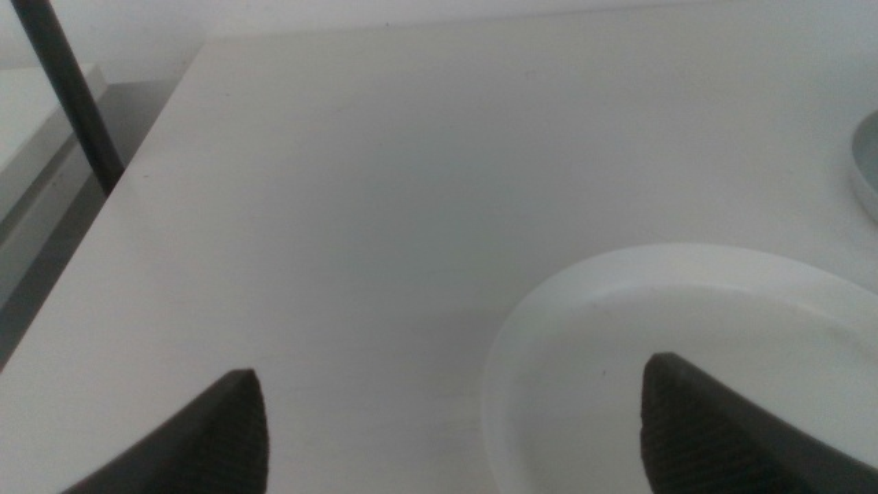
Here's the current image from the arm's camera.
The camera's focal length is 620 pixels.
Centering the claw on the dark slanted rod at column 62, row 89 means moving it 227 mm to the left and 27 mm up.
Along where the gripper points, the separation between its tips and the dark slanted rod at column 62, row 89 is 280 mm.
